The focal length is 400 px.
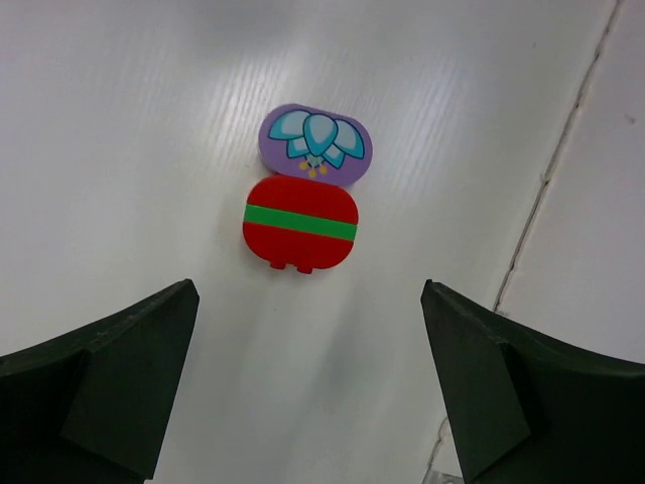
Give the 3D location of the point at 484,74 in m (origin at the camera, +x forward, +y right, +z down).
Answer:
(0.257, 0.103, -0.110)

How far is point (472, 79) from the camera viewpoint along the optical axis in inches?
10.07

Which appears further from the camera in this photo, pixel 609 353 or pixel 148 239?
pixel 609 353

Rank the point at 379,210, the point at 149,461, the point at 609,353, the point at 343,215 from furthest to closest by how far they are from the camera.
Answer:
the point at 609,353, the point at 379,210, the point at 343,215, the point at 149,461

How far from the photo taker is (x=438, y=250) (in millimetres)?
268

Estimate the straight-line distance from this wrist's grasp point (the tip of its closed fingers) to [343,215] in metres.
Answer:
0.083

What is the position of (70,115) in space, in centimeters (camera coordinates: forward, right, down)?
(21.6, -14.2, -7.0)

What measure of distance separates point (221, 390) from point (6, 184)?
172mm

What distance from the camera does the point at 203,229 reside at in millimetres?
238

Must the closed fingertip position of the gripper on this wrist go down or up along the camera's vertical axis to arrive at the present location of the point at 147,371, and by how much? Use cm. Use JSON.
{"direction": "down", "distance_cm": 1.8}

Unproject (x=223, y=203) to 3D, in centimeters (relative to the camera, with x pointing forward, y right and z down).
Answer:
(23.8, -6.2, -2.4)

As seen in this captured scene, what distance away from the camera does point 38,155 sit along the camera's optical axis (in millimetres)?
216

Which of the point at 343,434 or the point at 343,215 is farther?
the point at 343,434

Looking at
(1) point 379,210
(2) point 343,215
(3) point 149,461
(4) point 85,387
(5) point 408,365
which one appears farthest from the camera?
(5) point 408,365

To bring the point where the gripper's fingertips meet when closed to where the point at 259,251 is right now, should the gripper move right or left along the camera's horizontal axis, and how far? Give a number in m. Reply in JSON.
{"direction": "left", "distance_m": 0.030}

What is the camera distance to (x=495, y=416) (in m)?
0.089

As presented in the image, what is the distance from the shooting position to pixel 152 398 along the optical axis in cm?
11.3

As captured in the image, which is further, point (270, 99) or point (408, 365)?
point (408, 365)

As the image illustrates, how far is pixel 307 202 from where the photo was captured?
0.717ft

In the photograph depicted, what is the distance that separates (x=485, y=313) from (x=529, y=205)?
0.201 meters

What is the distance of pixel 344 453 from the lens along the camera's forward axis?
0.911 feet

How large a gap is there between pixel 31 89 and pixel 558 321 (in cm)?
36.9

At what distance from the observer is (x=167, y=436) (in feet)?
0.828

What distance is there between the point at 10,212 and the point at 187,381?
0.141m

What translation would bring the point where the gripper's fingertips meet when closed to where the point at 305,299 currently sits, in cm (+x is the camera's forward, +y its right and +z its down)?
(10.7, -0.7, 1.9)

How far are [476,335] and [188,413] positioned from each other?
0.714ft

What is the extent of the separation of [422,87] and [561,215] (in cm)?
13.6
